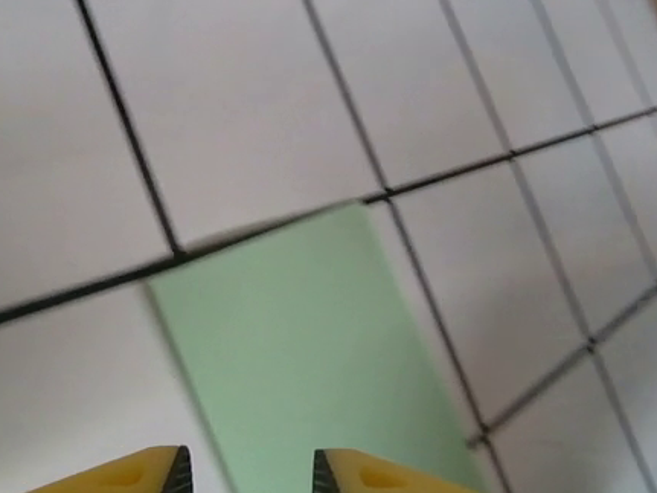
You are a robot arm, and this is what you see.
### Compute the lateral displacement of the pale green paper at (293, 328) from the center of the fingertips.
1.4 cm right

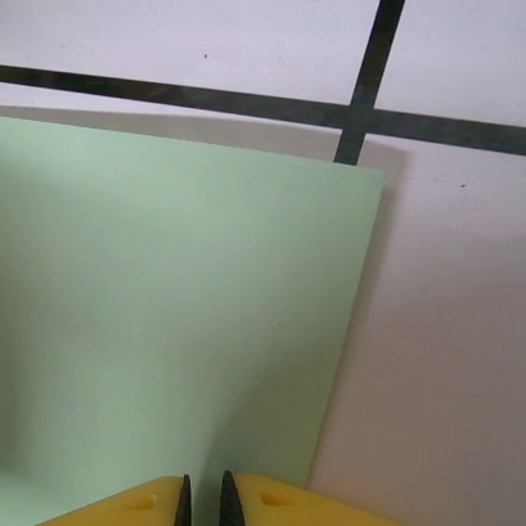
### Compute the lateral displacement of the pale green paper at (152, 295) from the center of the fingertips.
1.1 cm left

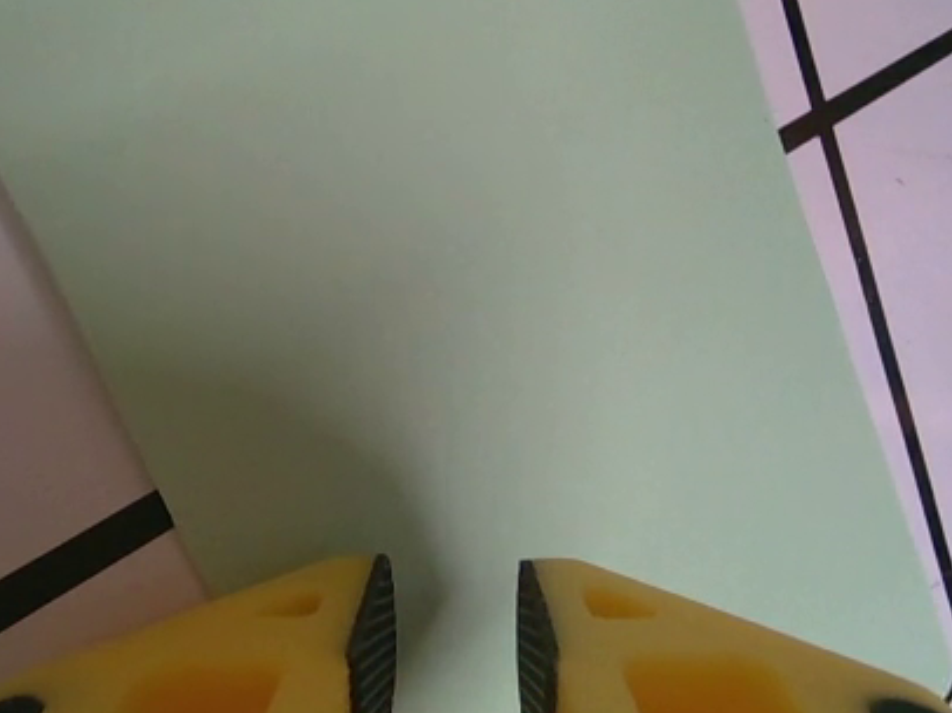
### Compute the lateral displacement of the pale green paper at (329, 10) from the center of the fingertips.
1.3 cm left

